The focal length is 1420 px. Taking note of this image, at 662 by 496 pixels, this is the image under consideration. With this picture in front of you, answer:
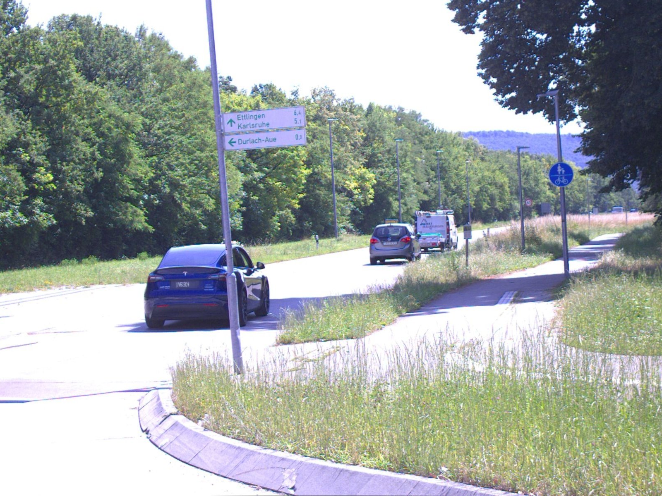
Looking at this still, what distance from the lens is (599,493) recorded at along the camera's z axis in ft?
22.1

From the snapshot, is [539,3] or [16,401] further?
[539,3]

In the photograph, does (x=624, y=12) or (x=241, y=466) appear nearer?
(x=241, y=466)

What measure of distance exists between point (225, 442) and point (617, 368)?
2.81 meters

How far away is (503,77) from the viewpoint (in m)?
37.8

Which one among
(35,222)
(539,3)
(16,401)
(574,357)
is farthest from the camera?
(35,222)

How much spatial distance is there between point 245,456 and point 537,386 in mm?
2083

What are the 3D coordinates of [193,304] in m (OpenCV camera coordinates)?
(-2.55, 1.05, 26.26)

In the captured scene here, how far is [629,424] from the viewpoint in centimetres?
764

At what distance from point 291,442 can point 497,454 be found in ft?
7.06

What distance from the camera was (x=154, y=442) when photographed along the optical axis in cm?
1131

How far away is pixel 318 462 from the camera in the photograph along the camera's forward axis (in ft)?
28.7

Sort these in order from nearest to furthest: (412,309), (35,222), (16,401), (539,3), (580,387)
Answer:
(580,387) → (16,401) → (412,309) → (539,3) → (35,222)

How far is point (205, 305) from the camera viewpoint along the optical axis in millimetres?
26303

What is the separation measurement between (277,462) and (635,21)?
29838 millimetres

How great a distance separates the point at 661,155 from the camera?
38600 mm

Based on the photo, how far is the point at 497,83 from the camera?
3796 centimetres

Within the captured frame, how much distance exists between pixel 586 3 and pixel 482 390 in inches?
1173

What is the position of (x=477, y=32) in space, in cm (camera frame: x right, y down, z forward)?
(390, -569, 3764)

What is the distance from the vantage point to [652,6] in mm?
36762

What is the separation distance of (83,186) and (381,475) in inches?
2595

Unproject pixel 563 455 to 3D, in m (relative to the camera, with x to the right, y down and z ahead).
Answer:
(1.17, 1.04, 7.15)

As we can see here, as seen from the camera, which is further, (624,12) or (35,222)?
(35,222)
